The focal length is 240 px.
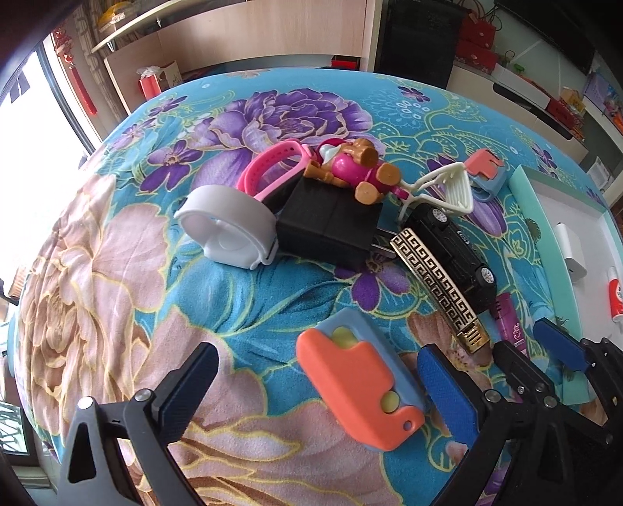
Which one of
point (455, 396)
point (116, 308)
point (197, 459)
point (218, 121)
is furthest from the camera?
point (218, 121)

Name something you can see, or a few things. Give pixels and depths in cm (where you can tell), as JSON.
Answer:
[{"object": "pink band", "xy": [273, 171]}, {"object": "white ring holder", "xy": [230, 234]}, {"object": "black box", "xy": [331, 230], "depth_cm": 12.0}]

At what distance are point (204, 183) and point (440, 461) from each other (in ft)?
0.841

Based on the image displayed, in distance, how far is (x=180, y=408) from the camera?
0.069m

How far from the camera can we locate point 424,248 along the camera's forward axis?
0.395 ft

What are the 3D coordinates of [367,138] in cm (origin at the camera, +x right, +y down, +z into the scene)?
(4.8, -12.7, 19.3)

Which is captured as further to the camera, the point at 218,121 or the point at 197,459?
the point at 218,121

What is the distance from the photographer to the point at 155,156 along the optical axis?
18.1cm

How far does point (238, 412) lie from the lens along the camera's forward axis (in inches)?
4.15

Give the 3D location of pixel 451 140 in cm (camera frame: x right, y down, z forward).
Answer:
(15.0, -14.8, 20.3)

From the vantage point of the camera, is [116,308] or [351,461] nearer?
[351,461]

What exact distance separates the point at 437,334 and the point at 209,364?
4.88 inches

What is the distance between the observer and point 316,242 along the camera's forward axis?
0.123m

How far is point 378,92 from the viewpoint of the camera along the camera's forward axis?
23.5 centimetres

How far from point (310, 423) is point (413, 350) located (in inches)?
2.64

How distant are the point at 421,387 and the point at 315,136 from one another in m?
0.216

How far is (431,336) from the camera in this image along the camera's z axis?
0.123m

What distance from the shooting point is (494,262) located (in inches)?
5.67
